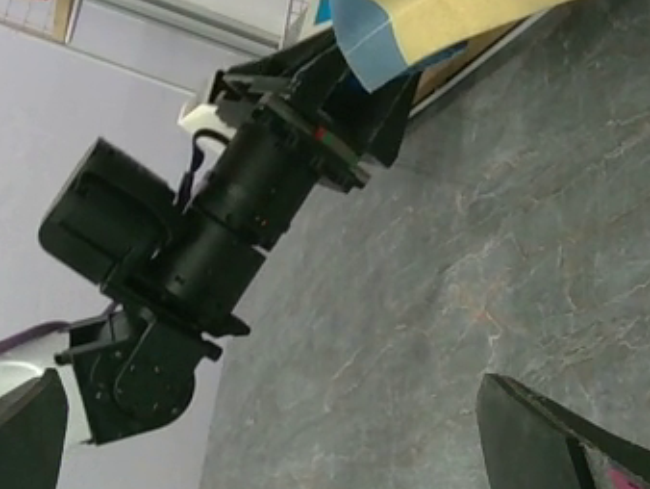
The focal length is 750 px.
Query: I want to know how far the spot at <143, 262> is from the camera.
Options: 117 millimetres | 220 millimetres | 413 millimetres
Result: 413 millimetres
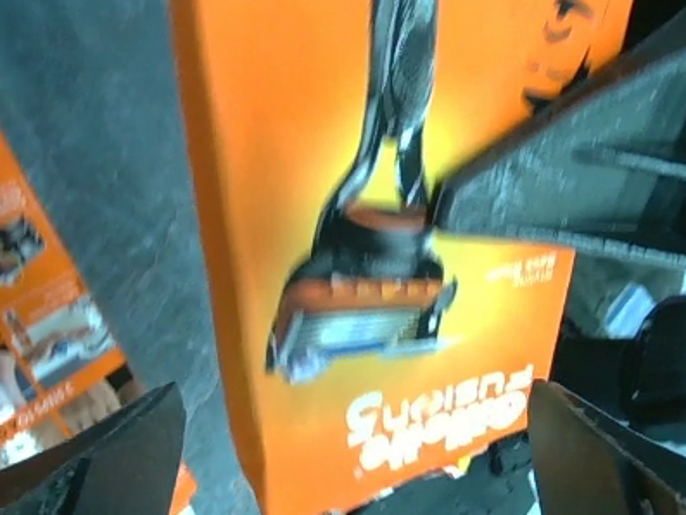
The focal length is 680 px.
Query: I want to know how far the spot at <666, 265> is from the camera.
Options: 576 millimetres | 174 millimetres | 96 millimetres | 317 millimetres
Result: 174 millimetres
